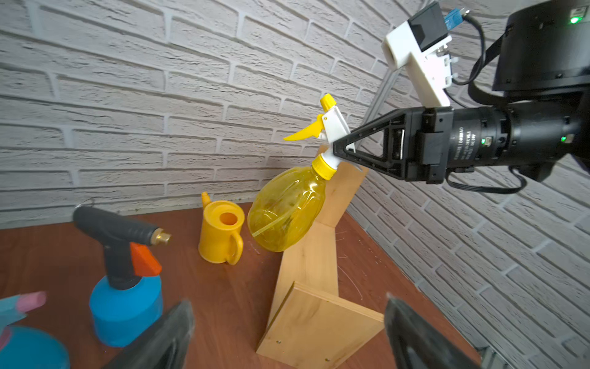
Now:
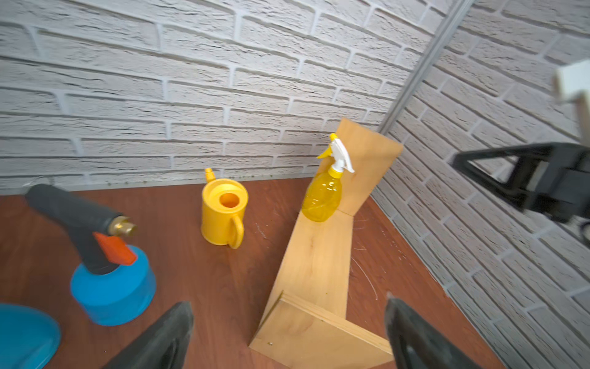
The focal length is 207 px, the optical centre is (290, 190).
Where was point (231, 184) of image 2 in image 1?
[228, 204]
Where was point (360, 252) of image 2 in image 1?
[343, 260]
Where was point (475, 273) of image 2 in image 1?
[437, 268]
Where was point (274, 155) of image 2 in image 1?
[259, 179]
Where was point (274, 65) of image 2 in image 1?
[261, 103]
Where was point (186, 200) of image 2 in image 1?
[180, 224]
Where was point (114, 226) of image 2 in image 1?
[156, 236]
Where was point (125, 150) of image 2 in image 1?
[121, 179]
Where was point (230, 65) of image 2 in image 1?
[224, 103]
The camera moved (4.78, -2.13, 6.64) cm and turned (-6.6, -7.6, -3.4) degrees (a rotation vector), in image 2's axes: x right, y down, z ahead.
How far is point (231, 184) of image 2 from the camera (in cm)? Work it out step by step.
Match in image 1: (228, 204)
Lens distortion: small
Corrected for the turn = (228, 204) rotated by (6.6, 7.6, 3.4) degrees = (257, 177)
Parallax in x = 257 - 231 = 26 px
Pixels from centre = 257 - 290 = -33 px
Depth = (focal length × move right - pixels from centre × move ahead) / parallax = (207 × 4.78 - (-33) × 6.64) / 26 = (989.46 - (-219.12)) / 26 = 1208.58 / 26 = 46.5 cm
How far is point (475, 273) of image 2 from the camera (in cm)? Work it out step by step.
Match in image 1: (437, 268)
Lens distortion: small
Corrected for the turn = (437, 268) rotated by (6.6, 7.6, 3.4) degrees = (471, 258)
Parallax in y = 258 - 273 = -15 px
Pixels from centre = 258 - 190 = 68 px
Depth = (focal length × move down - pixels from centre × move ahead) / parallax = (207 × (-2.13) - 68 × 6.64) / (-15) = (-440.91 - 451.52) / (-15) = -892.43 / (-15) = 59.5 cm
